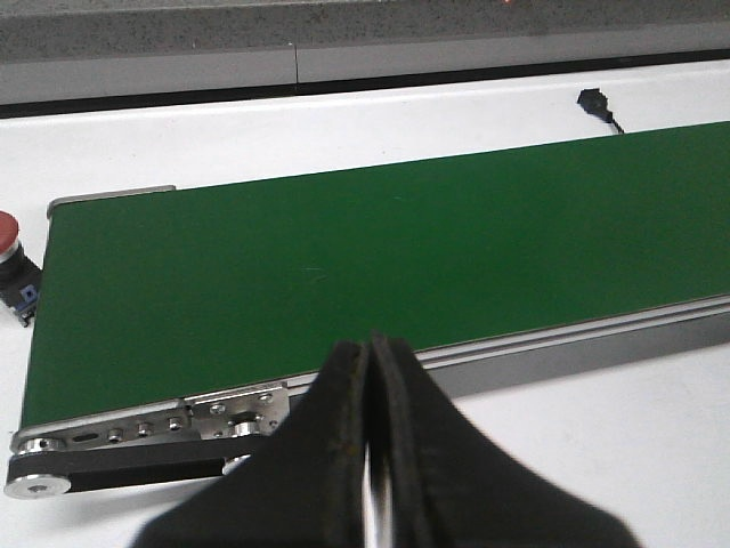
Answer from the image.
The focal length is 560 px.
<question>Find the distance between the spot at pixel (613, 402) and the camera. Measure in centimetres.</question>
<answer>The spot at pixel (613, 402) lies at roughly 36.5 centimetres from the camera.</answer>
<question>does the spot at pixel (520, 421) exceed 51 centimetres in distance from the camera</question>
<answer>No.</answer>
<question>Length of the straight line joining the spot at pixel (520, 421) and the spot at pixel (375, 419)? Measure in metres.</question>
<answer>The straight-line distance between the spot at pixel (520, 421) and the spot at pixel (375, 419) is 0.274 metres.</answer>
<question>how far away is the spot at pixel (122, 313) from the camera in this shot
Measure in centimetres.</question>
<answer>Looking through the camera, the spot at pixel (122, 313) is about 31.2 centimetres away.</answer>
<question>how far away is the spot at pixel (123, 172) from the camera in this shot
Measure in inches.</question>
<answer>Measured from the camera, the spot at pixel (123, 172) is 18.7 inches away.</answer>
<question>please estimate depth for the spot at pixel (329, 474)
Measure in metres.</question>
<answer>The distance from the camera to the spot at pixel (329, 474) is 0.069 metres.</answer>
